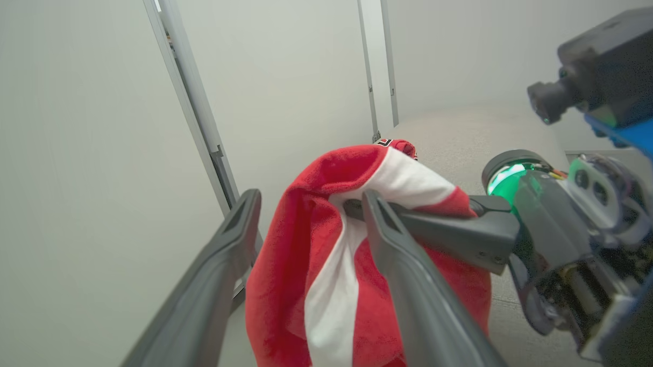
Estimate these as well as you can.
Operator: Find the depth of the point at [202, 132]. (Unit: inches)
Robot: That's 26.4 inches.
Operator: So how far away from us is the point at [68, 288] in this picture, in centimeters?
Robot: 46.1 centimeters.
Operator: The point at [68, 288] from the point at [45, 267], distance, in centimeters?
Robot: About 5.9 centimeters.
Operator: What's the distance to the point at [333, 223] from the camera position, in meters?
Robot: Approximately 0.131 meters.
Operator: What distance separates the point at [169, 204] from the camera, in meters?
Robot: Somewhere near 0.612 meters.
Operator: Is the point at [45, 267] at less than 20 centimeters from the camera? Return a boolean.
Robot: False
